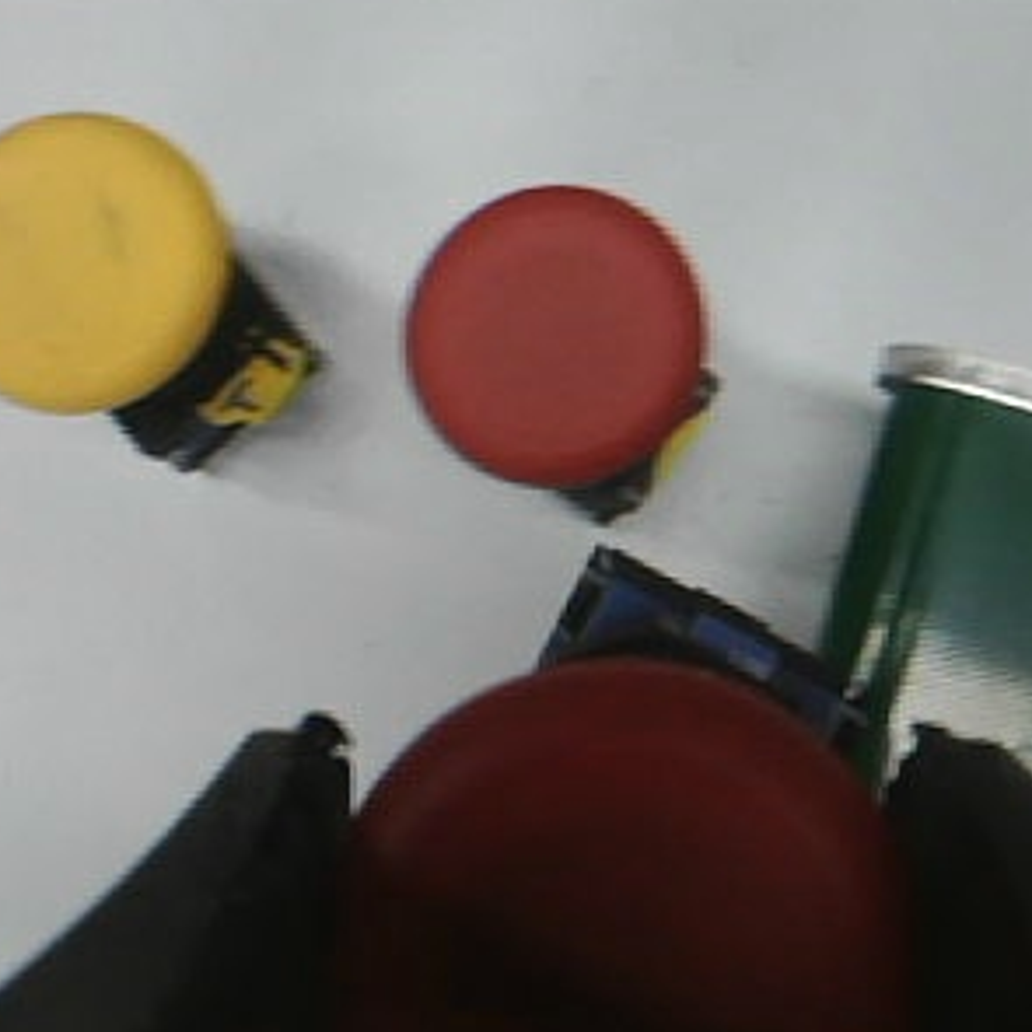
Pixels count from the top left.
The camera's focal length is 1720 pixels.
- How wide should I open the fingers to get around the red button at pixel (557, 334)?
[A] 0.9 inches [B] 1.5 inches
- B
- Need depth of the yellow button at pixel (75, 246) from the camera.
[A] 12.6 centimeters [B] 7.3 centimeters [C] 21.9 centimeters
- C
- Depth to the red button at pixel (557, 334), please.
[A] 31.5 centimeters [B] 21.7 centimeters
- B
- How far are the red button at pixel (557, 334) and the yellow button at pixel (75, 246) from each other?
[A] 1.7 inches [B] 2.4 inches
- B
